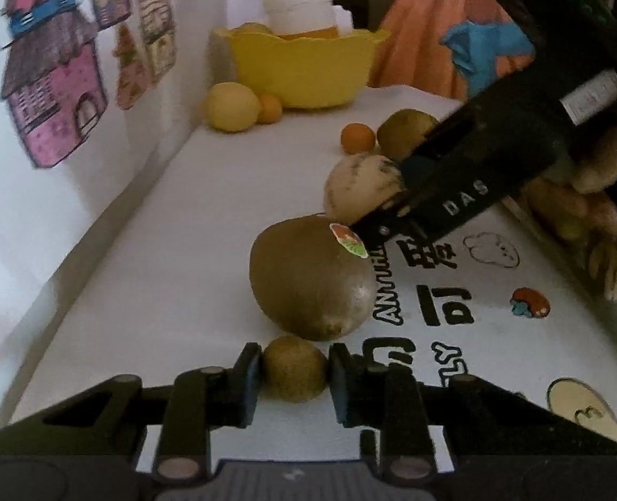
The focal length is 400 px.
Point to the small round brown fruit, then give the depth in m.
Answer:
(294, 368), 0.135 m

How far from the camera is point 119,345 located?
0.562ft

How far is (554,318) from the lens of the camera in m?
0.198

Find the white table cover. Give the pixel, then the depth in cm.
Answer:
(446, 310), 20.4 cm

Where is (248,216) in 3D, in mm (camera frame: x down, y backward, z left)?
(-24, -270, 41)

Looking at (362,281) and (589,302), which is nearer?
(362,281)

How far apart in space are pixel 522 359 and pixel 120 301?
21.4cm

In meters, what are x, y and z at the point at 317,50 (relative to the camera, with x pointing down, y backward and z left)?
(-0.213, -0.385, -0.011)

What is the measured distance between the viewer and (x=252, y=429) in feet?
0.473

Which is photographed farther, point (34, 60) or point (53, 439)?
point (34, 60)

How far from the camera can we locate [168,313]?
192mm

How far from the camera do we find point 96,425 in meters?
0.068

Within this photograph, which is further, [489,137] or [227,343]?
[227,343]

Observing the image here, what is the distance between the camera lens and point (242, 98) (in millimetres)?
384

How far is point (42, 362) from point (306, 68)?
14.93 inches

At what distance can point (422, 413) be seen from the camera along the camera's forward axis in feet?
0.257

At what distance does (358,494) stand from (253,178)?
0.939 ft

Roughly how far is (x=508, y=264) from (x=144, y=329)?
0.731 feet

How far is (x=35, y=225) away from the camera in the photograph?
0.145 metres
